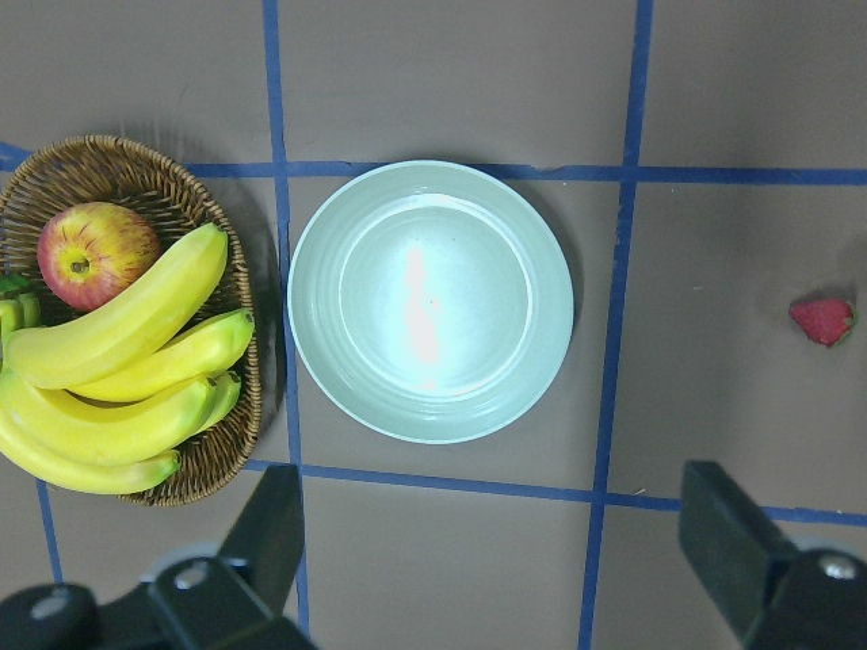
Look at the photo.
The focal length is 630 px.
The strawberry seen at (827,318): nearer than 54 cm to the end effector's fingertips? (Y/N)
Y.
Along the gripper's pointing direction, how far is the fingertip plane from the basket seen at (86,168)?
30.3 cm or so.
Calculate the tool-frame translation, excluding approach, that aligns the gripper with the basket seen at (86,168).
Shift 27.0 cm left and 8.6 cm up.
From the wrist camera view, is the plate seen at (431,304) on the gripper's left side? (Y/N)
Y.
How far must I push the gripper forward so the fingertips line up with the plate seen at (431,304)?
29.3 cm forward.
